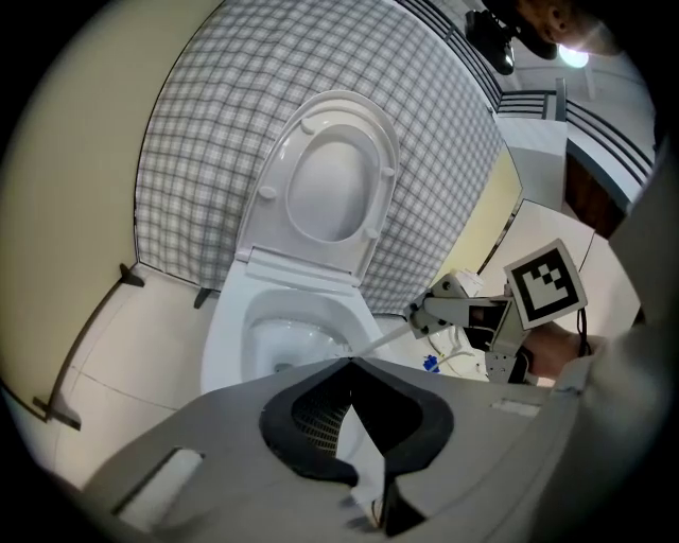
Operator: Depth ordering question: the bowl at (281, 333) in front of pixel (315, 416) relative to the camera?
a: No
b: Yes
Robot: a
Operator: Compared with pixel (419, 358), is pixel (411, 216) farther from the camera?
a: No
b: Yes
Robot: a
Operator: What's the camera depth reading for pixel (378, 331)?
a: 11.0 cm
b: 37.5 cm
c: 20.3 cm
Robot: b
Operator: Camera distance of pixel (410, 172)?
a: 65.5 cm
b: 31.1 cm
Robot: a
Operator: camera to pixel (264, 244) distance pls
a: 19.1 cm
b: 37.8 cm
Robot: b
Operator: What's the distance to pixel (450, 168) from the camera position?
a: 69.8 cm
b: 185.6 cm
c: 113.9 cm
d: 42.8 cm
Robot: a
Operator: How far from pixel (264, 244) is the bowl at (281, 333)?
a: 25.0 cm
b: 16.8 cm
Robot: a
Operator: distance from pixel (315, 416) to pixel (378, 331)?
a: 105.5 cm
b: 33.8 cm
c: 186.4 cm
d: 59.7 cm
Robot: b
